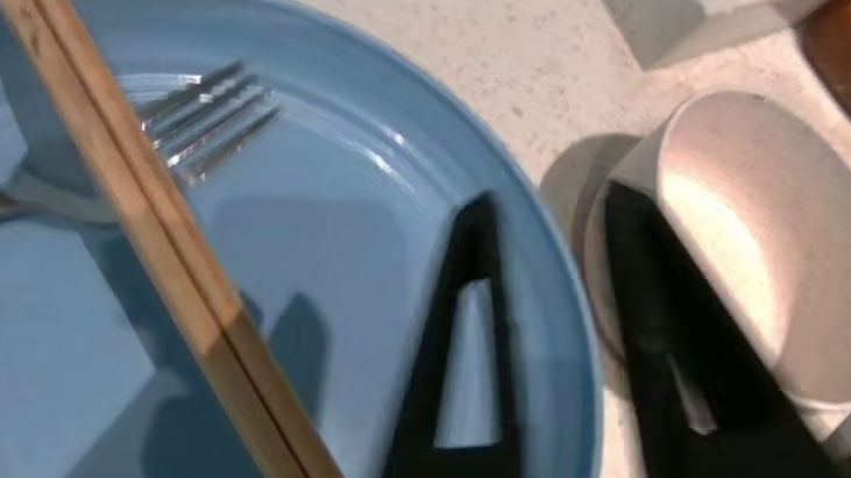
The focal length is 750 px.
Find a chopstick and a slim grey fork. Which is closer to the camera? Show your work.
Chopstick: at (194, 287), depth ≈ 16.3 cm
Slim grey fork: at (200, 125), depth ≈ 19.3 cm
Compare the depths: 16.3 < 19.3
Closer: chopstick
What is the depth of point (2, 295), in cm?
16.4
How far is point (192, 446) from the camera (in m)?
0.172
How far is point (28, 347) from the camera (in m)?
0.164
